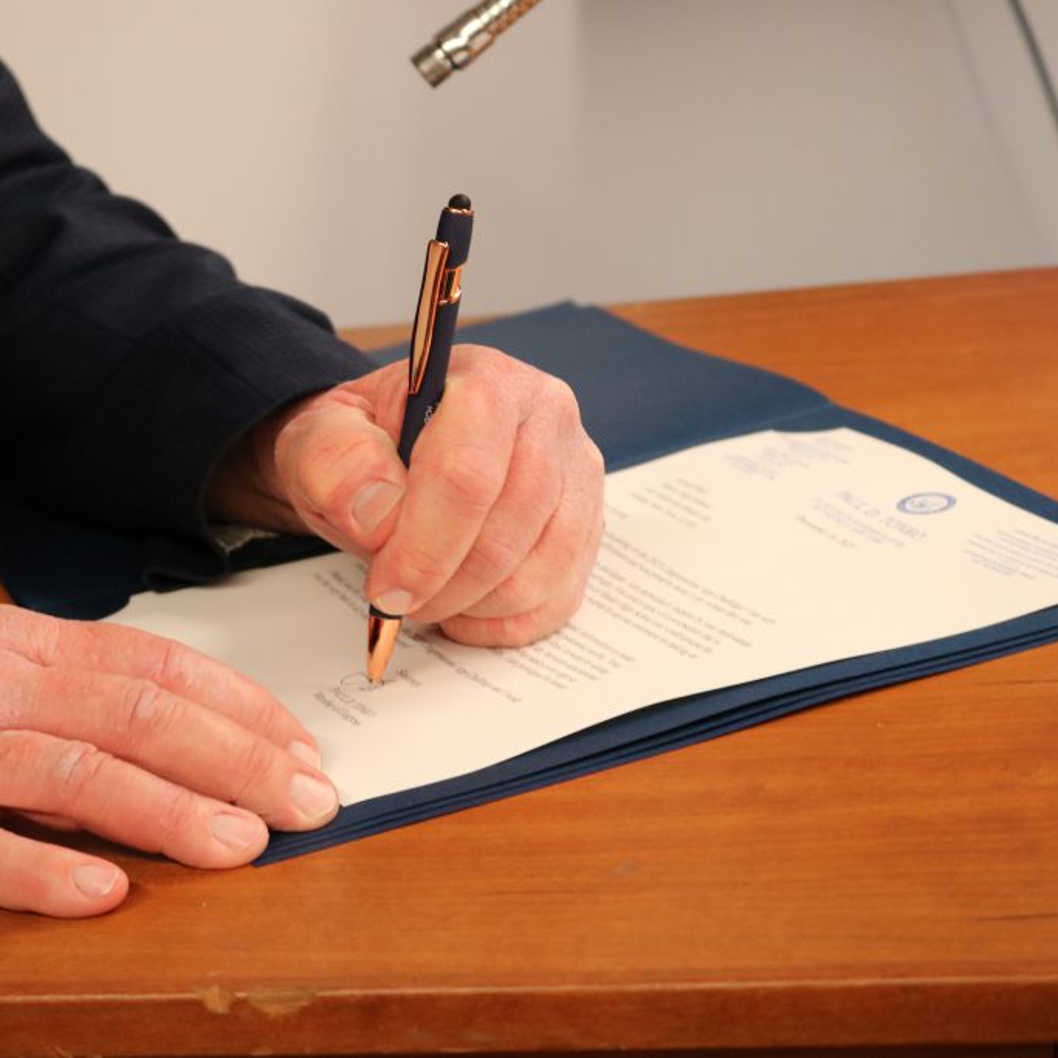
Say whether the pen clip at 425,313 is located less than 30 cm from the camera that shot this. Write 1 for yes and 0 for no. 0
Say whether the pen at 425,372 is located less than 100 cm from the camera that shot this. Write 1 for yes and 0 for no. 1
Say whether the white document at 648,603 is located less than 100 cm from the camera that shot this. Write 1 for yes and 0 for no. 1
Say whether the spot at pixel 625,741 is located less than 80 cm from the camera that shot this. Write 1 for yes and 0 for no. 1
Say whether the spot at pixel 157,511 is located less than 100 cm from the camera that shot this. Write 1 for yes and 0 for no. 1
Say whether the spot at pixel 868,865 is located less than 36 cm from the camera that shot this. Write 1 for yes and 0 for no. 0
